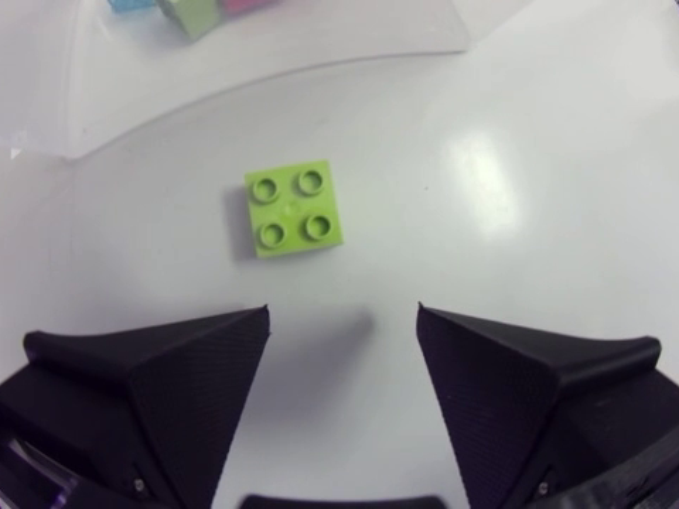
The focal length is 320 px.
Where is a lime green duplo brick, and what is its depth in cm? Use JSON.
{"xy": [293, 212], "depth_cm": 11.0}
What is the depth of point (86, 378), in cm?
3.7
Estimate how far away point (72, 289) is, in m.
0.117
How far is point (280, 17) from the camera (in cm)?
13.2
